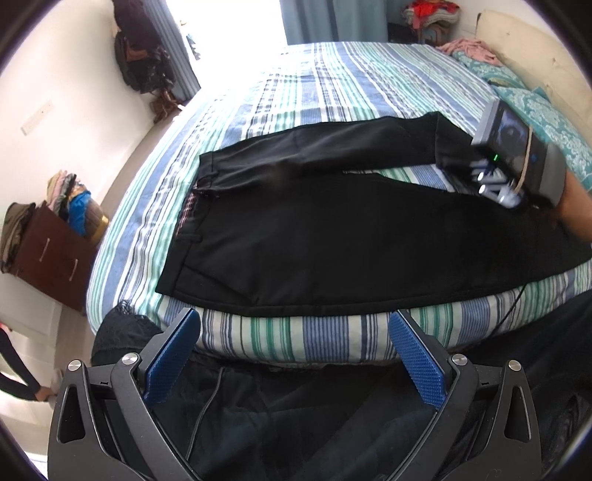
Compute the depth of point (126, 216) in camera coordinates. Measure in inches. 17.5 in
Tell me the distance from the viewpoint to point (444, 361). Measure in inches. 2.5 in
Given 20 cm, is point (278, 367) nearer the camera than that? No
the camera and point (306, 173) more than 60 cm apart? No
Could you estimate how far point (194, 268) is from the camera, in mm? 312 mm
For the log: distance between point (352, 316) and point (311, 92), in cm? 67.2 cm
